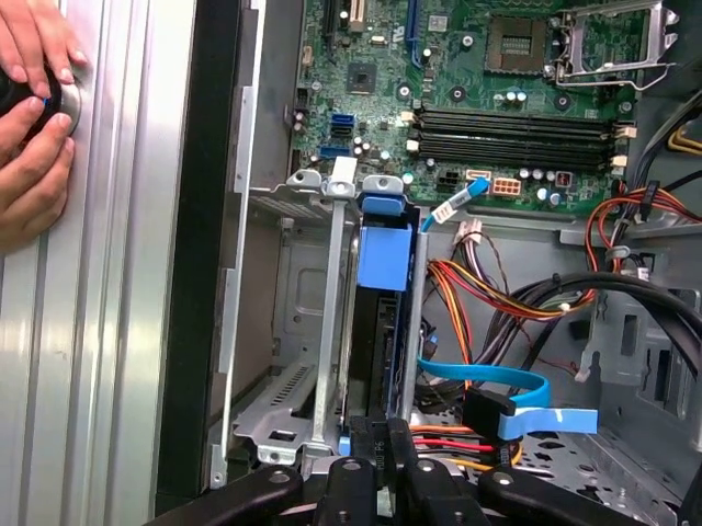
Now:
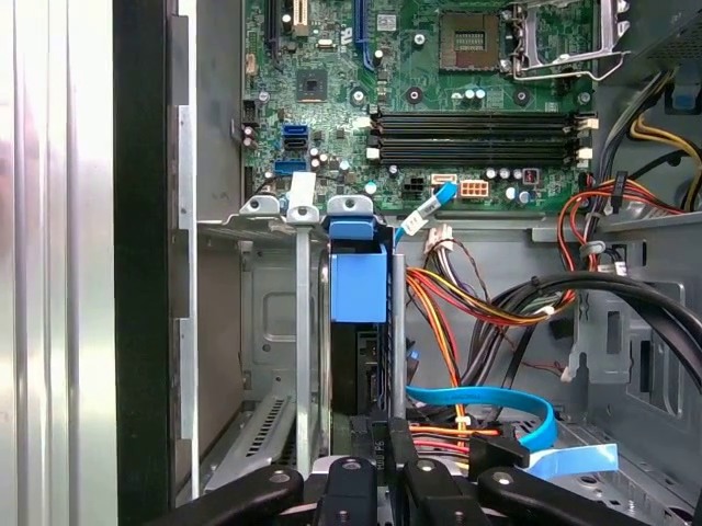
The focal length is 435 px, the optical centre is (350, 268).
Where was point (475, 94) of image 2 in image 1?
[516, 97]
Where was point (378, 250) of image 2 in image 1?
[405, 227]
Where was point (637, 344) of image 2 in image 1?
[656, 353]
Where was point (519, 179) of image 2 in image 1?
[552, 181]
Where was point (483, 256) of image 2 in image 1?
[509, 253]
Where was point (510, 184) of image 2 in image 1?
[542, 185]
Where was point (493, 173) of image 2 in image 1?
[526, 173]
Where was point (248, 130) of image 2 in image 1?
[299, 116]
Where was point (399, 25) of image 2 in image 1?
[449, 26]
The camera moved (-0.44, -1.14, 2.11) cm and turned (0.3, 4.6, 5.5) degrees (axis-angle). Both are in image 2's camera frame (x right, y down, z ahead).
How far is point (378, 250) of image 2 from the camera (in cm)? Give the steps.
Same point in image 1: (405, 227)
Lens distortion: small
With the camera's turn undone = (405, 227) rotated by (-0.3, -4.6, -5.5) degrees = (366, 226)
Disparity in y = 226 − 250 = -24 px
Pixels from centre = 226 − 268 = -42 px
Depth = (focal length × move down − pixels from centre × move ahead) / disparity = (435 × (-1.14) − (-42) × 2.11) / (-24) = (-495.9 − (-88.62)) / (-24) = -407.28 / (-24) = 17.0 cm
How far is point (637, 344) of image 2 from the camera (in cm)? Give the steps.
Same point in image 1: (656, 353)
Lens distortion: small
With the camera's turn undone = (656, 353) rotated by (-0.3, -4.6, -5.5) degrees = (613, 324)
Disparity in x = 613 − 637 = -24 px
Pixels from centre = 613 − 350 = 263 px
Depth = (focal length × move right − pixels from centre × move ahead) / disparity = (435 × (-0.44) − 263 × 2.11) / (-24) = (-191.4 − 554.93) / (-24) = -746.33 / (-24) = 31.1 cm
